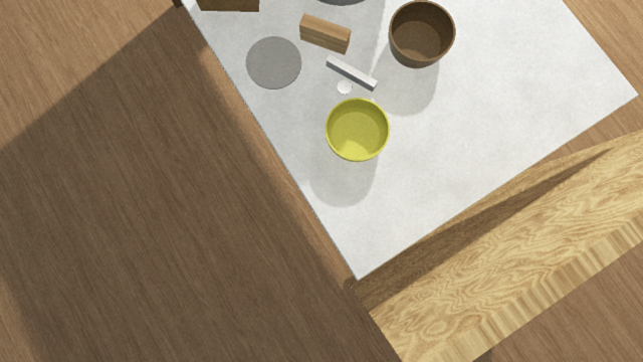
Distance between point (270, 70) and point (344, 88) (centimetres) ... 12.0 cm
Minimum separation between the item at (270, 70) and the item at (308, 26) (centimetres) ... 1.4 cm
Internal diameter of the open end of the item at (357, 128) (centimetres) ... 9.0 cm
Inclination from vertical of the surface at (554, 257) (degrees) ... 0 degrees
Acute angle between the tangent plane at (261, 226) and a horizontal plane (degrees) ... 0 degrees
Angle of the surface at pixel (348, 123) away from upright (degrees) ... 90 degrees
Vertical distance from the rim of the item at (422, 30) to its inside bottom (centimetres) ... 3.8 cm
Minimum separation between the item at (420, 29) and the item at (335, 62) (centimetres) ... 4.8 cm
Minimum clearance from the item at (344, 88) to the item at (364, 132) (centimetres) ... 2.8 cm
